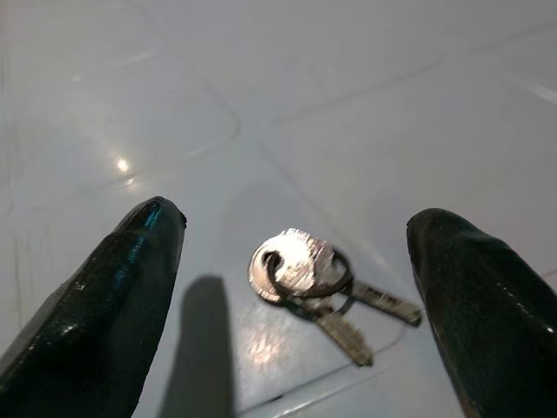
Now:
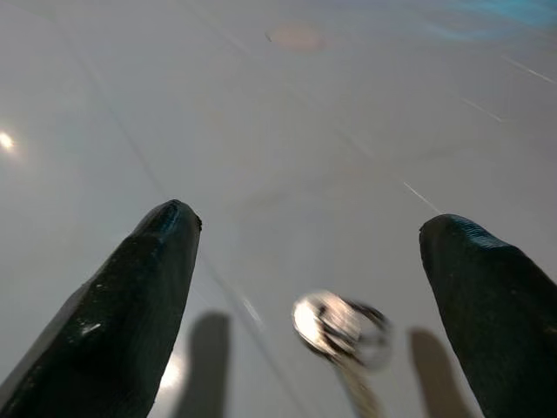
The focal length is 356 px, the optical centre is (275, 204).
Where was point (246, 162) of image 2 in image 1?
[316, 79]
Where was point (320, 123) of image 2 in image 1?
[396, 33]
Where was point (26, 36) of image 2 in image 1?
[124, 16]
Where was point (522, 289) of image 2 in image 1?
on the gripper
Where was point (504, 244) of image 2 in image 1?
on the gripper
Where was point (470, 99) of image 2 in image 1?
out of view
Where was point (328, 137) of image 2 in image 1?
[405, 44]
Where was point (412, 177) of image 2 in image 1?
[510, 66]
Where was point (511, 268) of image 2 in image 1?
on the gripper
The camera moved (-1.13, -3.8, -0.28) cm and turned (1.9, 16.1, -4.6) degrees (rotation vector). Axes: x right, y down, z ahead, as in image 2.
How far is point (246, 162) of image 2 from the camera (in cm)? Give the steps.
In image 1: (316, 79)
Lens distortion: small
Without the rotation = (316, 79) rotated by (-1.9, -16.1, 4.6) degrees = (225, 91)
Disparity in y = 91 - 162 = -71 px
Pixels from centre = 91 - 204 = -113 px
Depth = (focal length * move down - pixels from centre * move ahead) / disparity = (356 * (-3.8) - (-113) * (-0.28)) / (-71) = (-1352.8 - 31.64) / (-71) = -1384.44 / (-71) = 19.5 cm
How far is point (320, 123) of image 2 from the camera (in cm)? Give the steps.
In image 1: (396, 33)
Lens distortion: small
Without the rotation = (396, 33) rotated by (-1.9, -16.1, 4.6) degrees = (302, 62)
Disparity in y = 62 - 123 = -61 px
Pixels from centre = 62 - 204 = -142 px
Depth = (focal length * move down - pixels from centre * move ahead) / disparity = (356 * (-3.8) - (-142) * (-0.28)) / (-61) = (-1352.8 - 39.76) / (-61) = -1392.56 / (-61) = 22.8 cm
